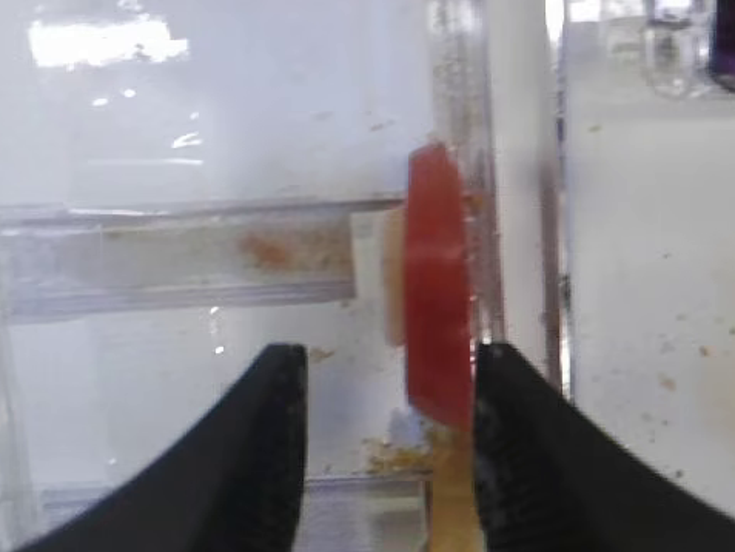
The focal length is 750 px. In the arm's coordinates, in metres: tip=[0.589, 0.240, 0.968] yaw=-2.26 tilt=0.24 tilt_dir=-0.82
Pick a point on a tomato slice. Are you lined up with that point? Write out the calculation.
Tomato slice: at (436, 270)
Where the gripper would land: (377, 284)
Gap right in the image ≈ 0.014 m
Gap up in the image ≈ 0.008 m
Image right, in the arm's axes = (cos(yaw), sin(yaw)) = (cos(-2.26), sin(-2.26)) = (-0.636, -0.772)
Image up, in the arm's axes = (-sin(yaw), cos(yaw)) = (0.772, -0.636)
Move = gap right * image right + gap up * image up = 0.014 * (-0.636, -0.772) + 0.008 * (0.772, -0.636) = (-0.003, -0.016) m
Goal = tip + move = (0.589, 0.240) + (-0.003, -0.016) = (0.586, 0.224) m
Length of the move = sqrt((-0.003)^2 + (-0.016)^2) = 0.016 m
Lined up (within 0.02 m)? 0.016 < 0.02, so yes
